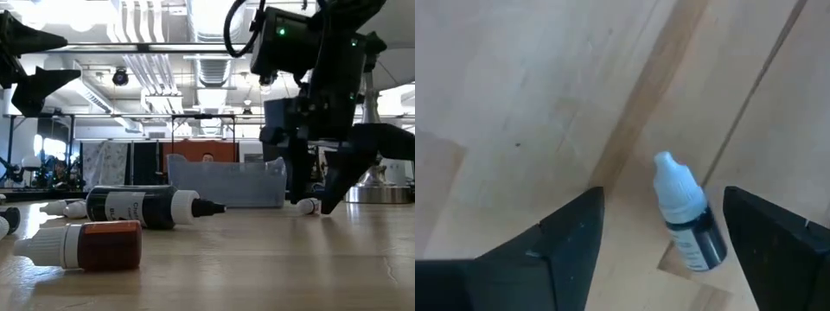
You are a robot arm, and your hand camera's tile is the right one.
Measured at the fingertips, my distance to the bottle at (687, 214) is 10mm.
